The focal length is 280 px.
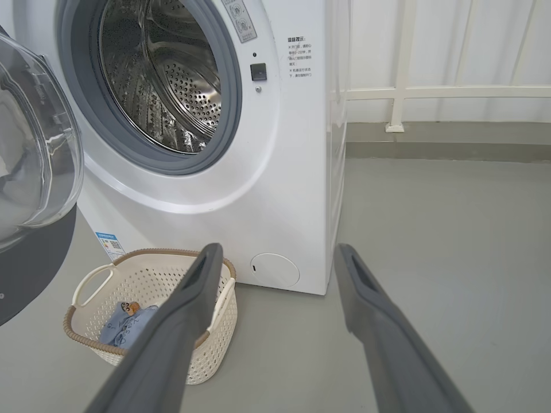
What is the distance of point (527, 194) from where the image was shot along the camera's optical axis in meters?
0.833

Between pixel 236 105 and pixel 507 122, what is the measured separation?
3.905 ft

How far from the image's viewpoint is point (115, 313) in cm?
55.5

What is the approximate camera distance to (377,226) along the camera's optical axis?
0.785 meters

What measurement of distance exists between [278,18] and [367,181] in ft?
2.420

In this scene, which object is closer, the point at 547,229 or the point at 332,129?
the point at 332,129

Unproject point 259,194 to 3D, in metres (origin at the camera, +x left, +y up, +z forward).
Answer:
(0.028, 0.021, 0.478)

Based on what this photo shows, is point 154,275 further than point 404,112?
No

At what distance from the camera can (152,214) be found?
581 mm

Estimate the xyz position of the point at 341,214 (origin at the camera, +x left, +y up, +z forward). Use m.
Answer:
(-0.191, -0.025, 0.837)

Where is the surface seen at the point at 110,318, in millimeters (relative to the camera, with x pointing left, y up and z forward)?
(326, -222, 546)

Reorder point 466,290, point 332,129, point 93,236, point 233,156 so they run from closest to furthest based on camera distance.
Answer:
point 332,129
point 233,156
point 466,290
point 93,236

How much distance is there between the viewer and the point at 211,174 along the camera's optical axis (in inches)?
19.90

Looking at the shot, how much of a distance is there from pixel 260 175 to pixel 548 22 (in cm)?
110.3

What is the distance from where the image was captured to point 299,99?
1.219 feet

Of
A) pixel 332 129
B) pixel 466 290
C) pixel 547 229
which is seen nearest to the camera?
pixel 332 129

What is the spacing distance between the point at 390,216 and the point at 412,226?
6.6 centimetres

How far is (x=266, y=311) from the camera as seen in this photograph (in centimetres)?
59.7

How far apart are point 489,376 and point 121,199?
0.734 m

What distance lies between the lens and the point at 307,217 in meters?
0.479

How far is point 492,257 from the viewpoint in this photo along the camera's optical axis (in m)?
0.650

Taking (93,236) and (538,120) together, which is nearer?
(93,236)

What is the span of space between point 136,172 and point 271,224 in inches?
11.21
